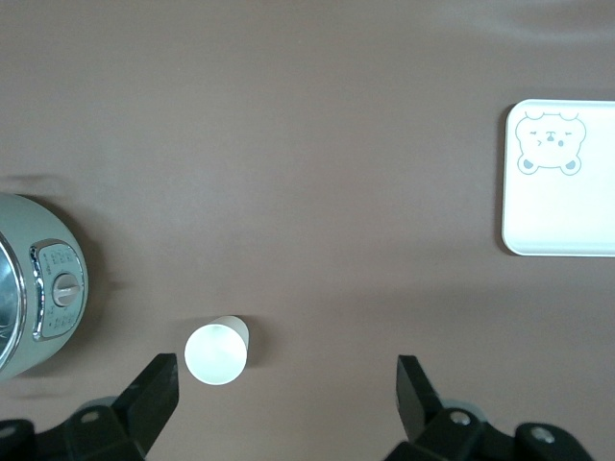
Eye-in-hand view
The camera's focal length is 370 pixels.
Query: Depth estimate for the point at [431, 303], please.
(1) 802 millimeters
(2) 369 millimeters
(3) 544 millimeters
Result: 3
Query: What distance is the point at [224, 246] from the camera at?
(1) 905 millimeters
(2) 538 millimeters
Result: 2
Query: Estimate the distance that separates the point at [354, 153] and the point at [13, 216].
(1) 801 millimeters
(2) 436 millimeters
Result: 2
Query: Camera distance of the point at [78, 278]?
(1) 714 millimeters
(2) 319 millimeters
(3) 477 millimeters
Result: 3
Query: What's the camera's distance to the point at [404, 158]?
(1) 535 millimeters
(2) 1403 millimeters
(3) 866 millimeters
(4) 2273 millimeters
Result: 1
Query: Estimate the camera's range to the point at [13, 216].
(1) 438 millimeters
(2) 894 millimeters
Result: 1
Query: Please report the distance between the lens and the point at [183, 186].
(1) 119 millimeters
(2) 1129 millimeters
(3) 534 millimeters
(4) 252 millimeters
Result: 3
